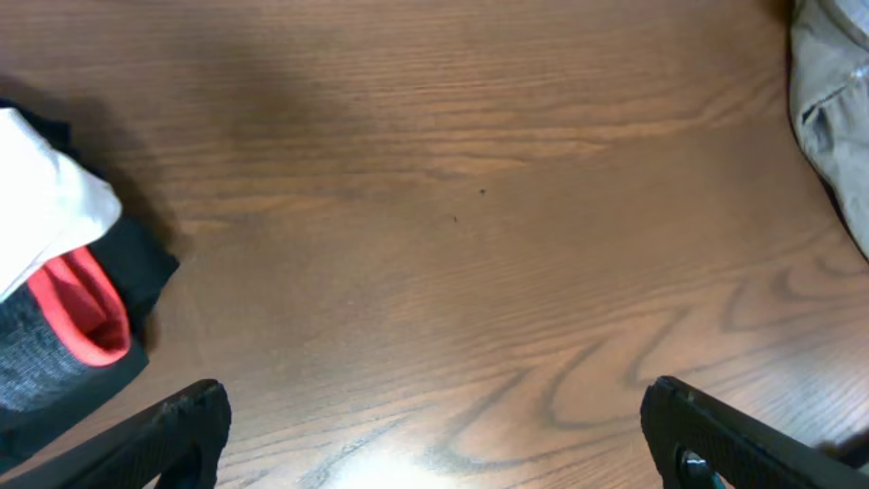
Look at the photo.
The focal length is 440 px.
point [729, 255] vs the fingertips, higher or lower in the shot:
higher
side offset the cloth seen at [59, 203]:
18 cm left
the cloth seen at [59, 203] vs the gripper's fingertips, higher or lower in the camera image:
higher
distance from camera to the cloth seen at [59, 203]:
21 cm
